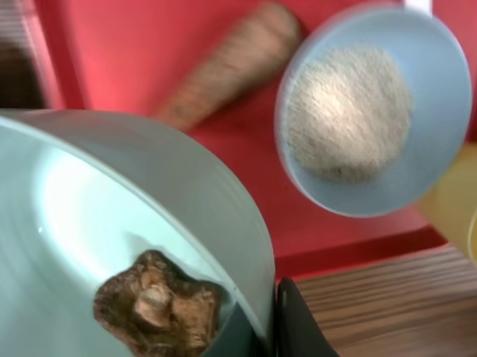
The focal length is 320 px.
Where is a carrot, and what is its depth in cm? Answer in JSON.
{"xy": [254, 51], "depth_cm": 16.8}
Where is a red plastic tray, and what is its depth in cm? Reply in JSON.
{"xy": [119, 49], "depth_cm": 18.3}
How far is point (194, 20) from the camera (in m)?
0.186
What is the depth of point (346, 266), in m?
0.253
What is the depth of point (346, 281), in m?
0.280
